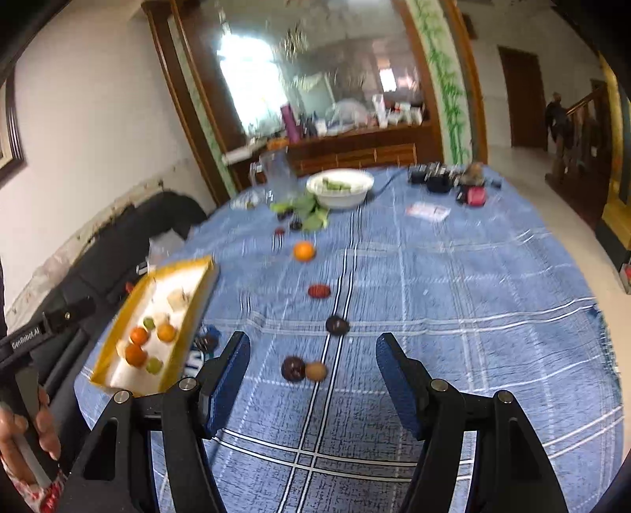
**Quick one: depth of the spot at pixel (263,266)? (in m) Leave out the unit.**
0.432

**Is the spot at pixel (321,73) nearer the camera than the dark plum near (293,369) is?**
nope

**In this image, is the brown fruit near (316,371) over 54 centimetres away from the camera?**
nope

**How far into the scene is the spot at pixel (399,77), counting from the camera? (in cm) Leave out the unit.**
94.1

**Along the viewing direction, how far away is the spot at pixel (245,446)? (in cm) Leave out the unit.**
18.7

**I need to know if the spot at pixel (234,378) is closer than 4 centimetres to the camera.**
nope

